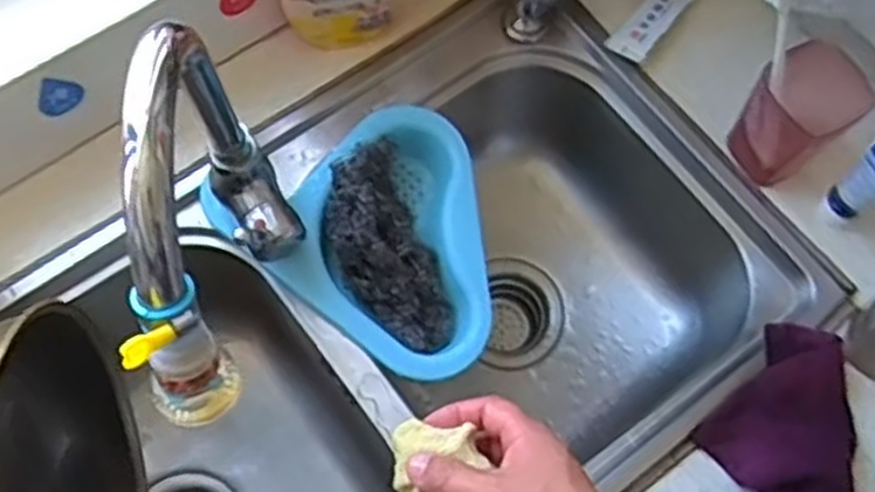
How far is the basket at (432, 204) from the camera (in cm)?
73.7
